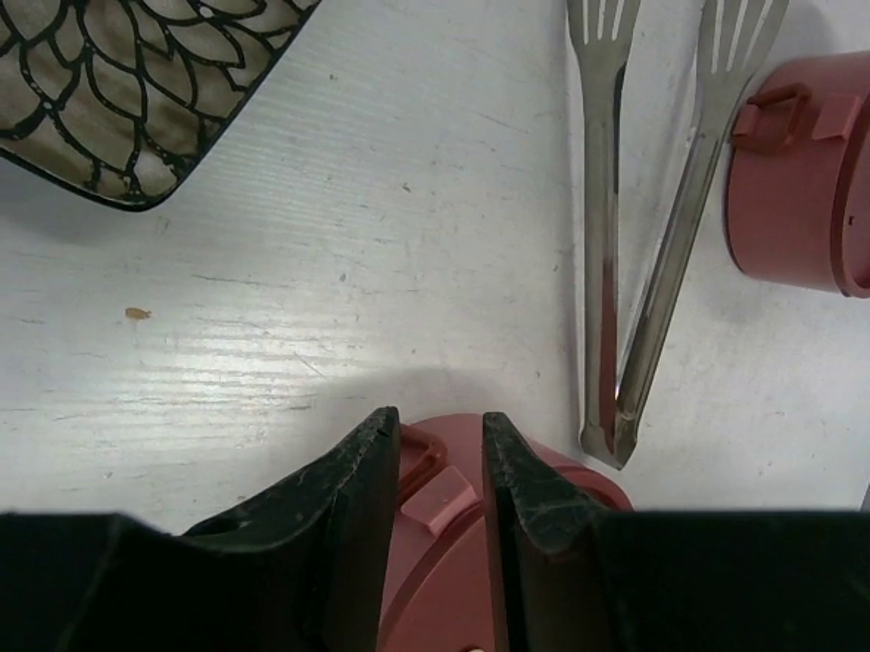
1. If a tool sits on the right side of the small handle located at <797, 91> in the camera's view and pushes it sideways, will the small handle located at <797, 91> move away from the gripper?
no
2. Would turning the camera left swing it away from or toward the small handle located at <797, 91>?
away from
